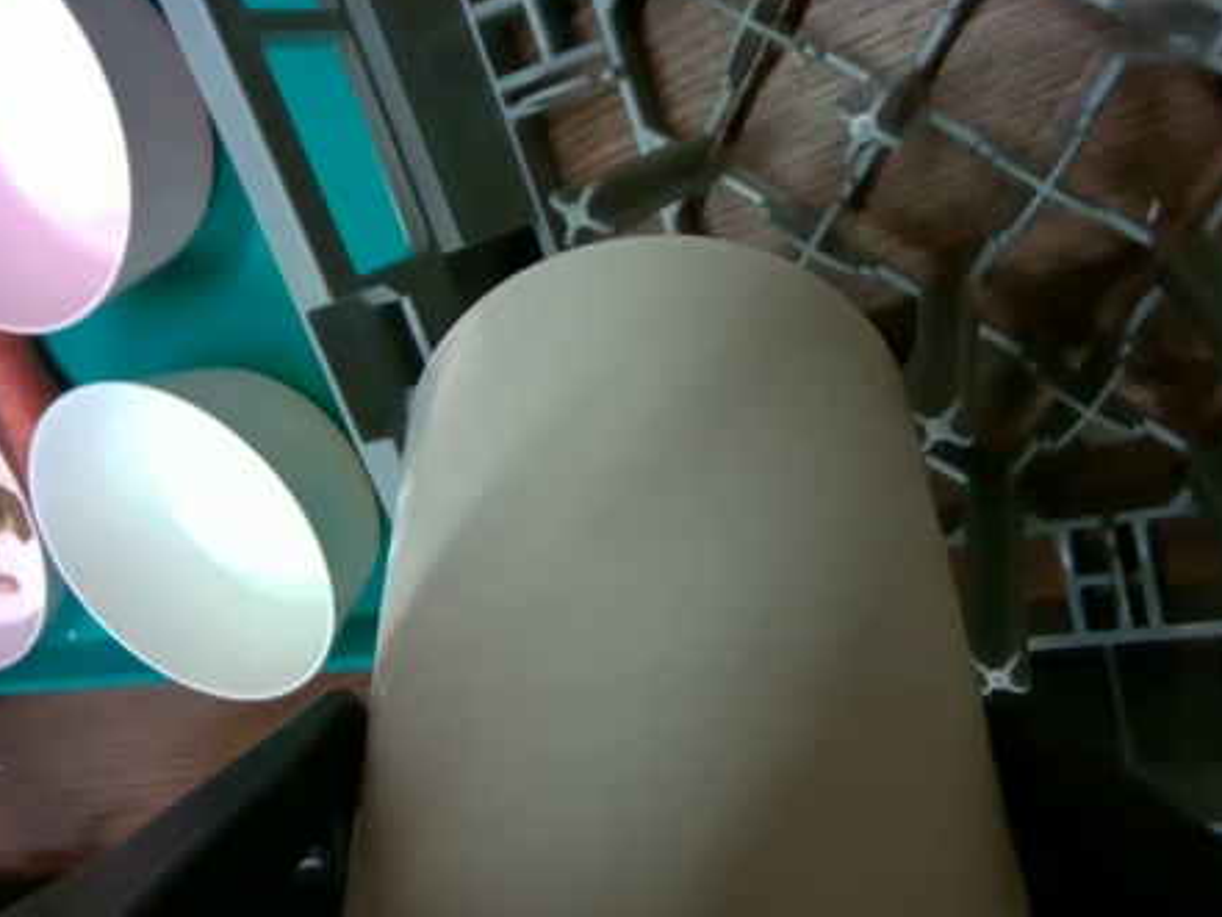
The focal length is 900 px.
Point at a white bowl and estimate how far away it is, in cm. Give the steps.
Location: (198, 477)
Edges: (37, 436), (357, 596)
Span in pixels = √((357 − 37)² + (596 − 436)²) = 358 px
True span ≈ 12.0 cm
Depth = focal length × true span ÷ span in pixels = 900 × 12.0 ÷ 358 = 30.2 cm
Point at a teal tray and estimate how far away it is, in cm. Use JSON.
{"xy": [203, 317], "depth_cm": 31.0}
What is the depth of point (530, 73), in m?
0.232
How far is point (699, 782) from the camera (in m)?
0.066
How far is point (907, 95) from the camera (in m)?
0.215
